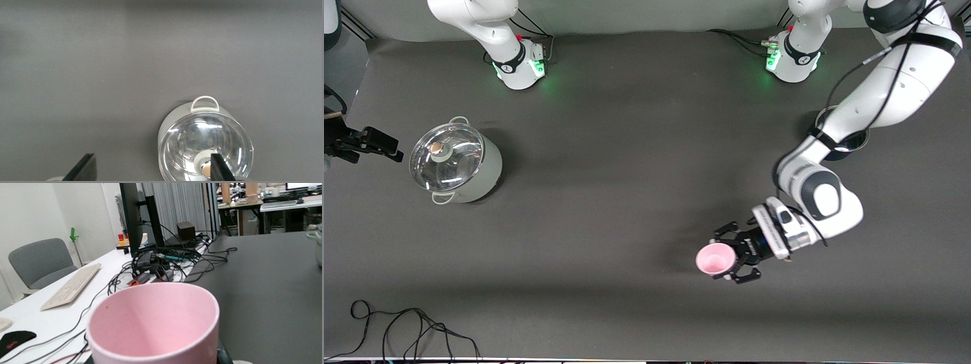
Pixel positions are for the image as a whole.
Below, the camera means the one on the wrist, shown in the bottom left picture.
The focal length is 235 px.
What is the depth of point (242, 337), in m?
0.546
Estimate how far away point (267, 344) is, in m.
0.509
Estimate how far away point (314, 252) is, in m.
0.971
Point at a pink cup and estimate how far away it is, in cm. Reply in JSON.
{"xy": [154, 342], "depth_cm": 15.6}
